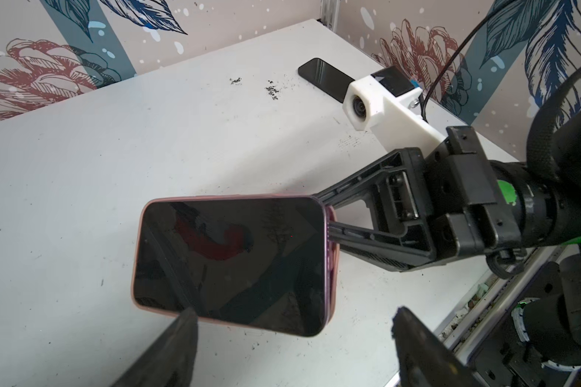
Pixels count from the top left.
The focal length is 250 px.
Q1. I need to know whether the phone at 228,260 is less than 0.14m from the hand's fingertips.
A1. yes

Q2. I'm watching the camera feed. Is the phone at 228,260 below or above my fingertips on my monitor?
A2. above

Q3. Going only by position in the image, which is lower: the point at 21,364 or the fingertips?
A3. the point at 21,364

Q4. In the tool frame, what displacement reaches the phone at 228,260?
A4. left by 0.039m; down by 0.024m; forward by 0.054m

